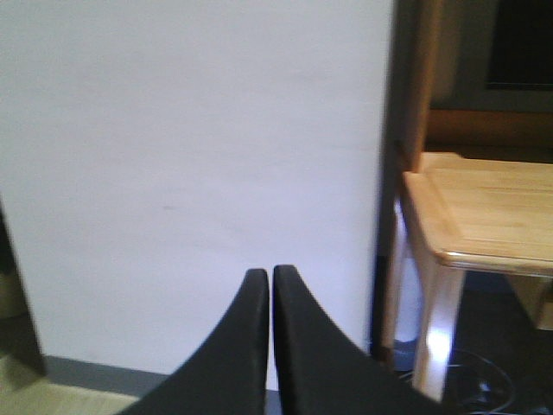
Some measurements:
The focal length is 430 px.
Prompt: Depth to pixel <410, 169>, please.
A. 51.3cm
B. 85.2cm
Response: B

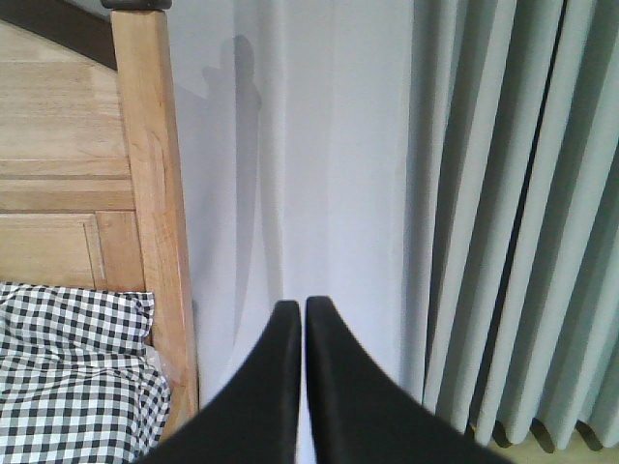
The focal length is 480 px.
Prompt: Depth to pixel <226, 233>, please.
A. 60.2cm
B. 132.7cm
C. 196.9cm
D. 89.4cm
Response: D

